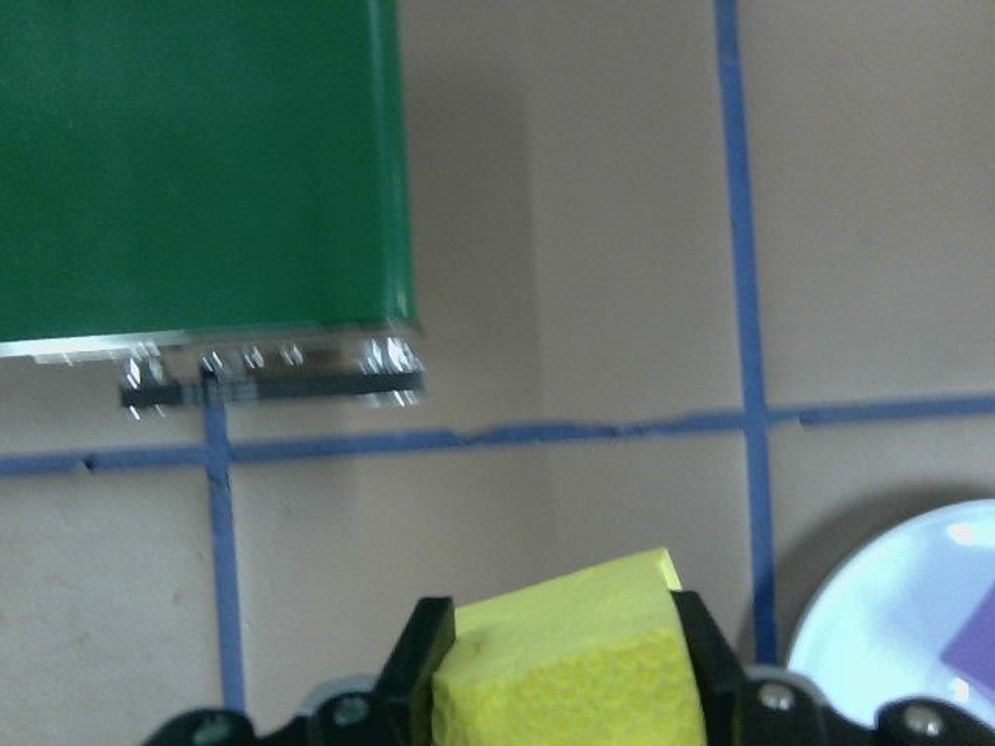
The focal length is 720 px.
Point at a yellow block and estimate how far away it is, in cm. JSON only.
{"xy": [576, 659], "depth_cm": 13.3}
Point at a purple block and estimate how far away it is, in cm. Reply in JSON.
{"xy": [969, 653], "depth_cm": 31.5}
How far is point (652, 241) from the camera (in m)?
0.319
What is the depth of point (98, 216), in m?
0.248
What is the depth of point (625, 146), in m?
0.318
